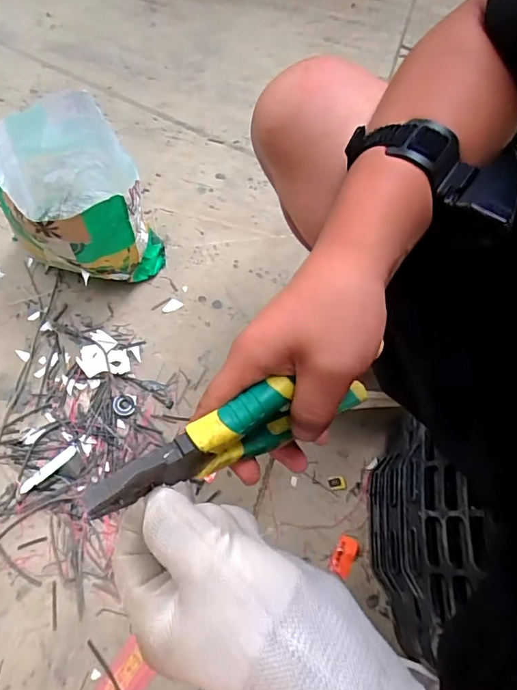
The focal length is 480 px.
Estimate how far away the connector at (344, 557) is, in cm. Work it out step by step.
Edges: (353, 537), (336, 575)
True size: about 5.6 cm
Size in the image = sqrt((353 - 336)^2 + (575 - 537)^2) = 42 px
Depth = focal length * true size / size in the image = 480 * 5.6 / 42 = 64.0 cm
